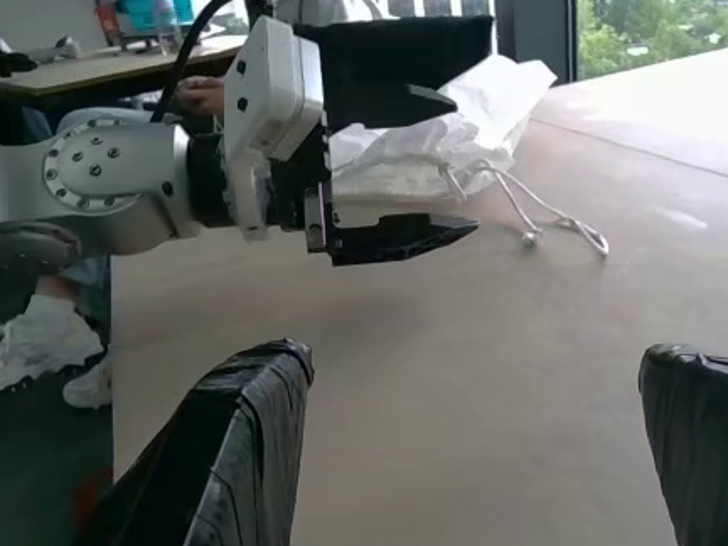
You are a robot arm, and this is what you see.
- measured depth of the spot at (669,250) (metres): 0.360
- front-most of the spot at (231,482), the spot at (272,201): spot at (231,482)
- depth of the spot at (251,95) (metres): 0.288
